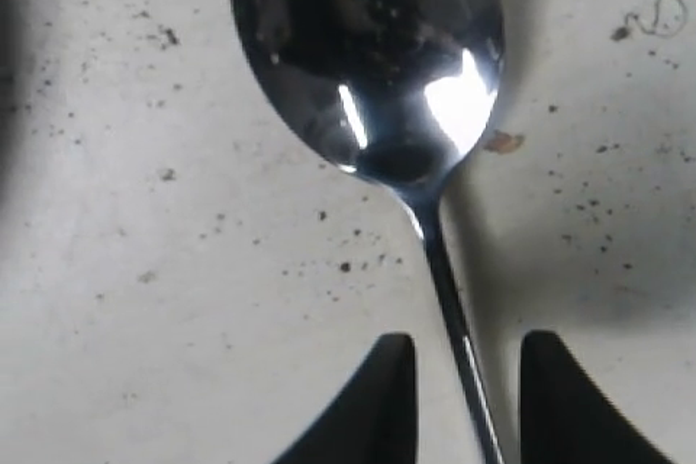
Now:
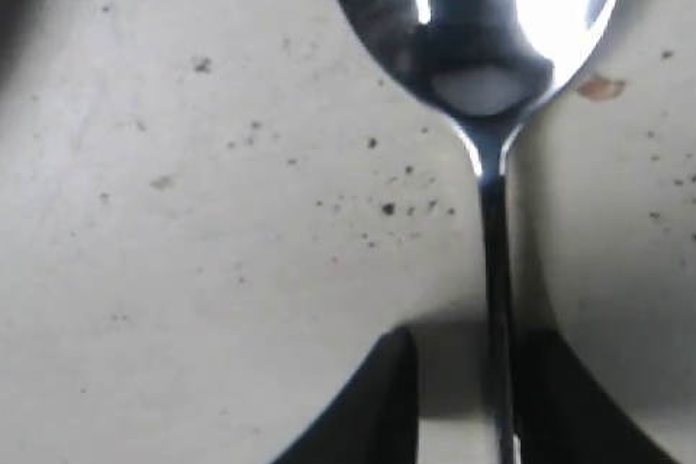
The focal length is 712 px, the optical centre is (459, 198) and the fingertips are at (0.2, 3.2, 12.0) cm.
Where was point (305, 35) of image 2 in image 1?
[250, 137]
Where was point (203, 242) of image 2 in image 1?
[191, 321]
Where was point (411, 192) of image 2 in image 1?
[362, 250]
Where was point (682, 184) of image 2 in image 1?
[584, 209]
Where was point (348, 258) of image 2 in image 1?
[318, 314]
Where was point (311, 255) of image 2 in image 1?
[285, 317]
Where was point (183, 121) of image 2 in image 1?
[158, 223]
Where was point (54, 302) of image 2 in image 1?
[68, 391]
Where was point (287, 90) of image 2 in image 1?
[243, 184]
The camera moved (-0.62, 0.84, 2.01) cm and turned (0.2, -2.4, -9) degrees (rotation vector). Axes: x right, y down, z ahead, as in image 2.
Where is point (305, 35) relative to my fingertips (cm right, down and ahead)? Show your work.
Match in image 1: (250, 137)
Lens distortion: small
With the camera's turn undone = (250, 137) rotated by (-0.2, 2.4, 9) degrees = (294, 111)
Disparity in y = 111 - 35 = 76 px
Pixels from centre = 111 - 198 = -87 px
Depth = (focal length · move down - pixels from centre · move ahead) / disparity = (712 · 0.84 - (-87) · 2.01) / 76 = (598.08 - (-174.87)) / 76 = 772.95 / 76 = 10.2 cm
Right of the camera = (x - centre x) · depth / focal length = (305 - 459) · 10.2 / 712 = -2.2 cm
Down from the camera = (y - centre y) · depth / focal length = (35 - 198) · 10.2 / 712 = -2.3 cm
From the fingertips = (right, down, depth) - fingertips = (-2.2, -2.3, 10.2) - (0.2, 3.2, 12.0) = (-2.4, -5.5, -1.8) cm
If I closed now, would that point be between the fingertips? no
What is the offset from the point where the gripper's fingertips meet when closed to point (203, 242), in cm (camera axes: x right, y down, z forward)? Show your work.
Match in image 1: (191, 321)
Lens distortion: small
With the camera's turn undone = (191, 321) rotated by (-0.2, 2.4, 9) degrees = (209, 281)
Disparity in y = 281 - 242 = 39 px
Pixels from centre = 281 - 198 = 83 px
Depth = (focal length · move down - pixels from centre · move ahead) / disparity = (712 · 0.84 - 83 · 2.01) / 39 = (598.08 - 166.83) / 39 = 431.25 / 39 = 11.1 cm
Right of the camera = (x - centre x) · depth / focal length = (203 - 459) · 11.1 / 712 = -4.0 cm
Down from the camera = (y - centre y) · depth / focal length = (242 - 198) · 11.1 / 712 = 0.7 cm
From the fingertips = (right, down, depth) - fingertips = (-4.0, 0.7, 11.1) - (0.2, 3.2, 12.0) = (-4.2, -2.5, -0.9) cm
If I closed now, would that point be between the fingertips? no
